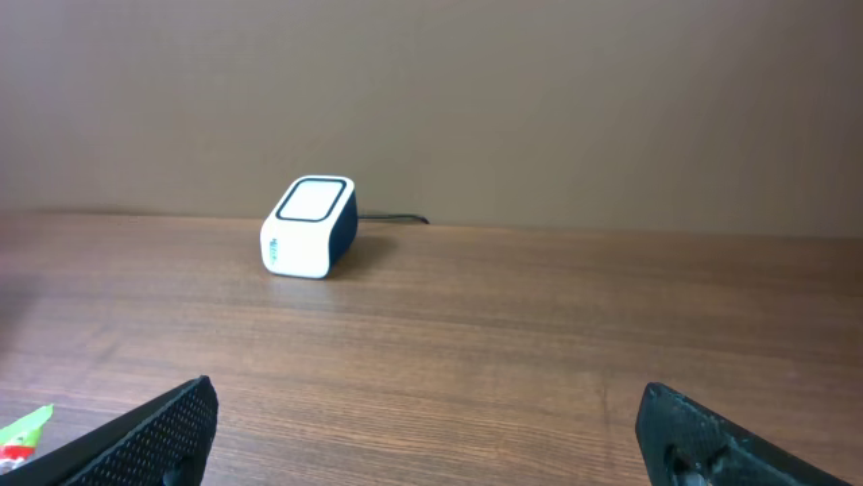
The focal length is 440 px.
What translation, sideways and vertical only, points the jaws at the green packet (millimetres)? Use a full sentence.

To center the green packet on the tool axis, the gripper moves 264 millimetres to the left and 160 millimetres down.

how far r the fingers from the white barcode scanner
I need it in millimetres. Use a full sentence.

From the end effector fingertips to the white barcode scanner it is 431 millimetres.

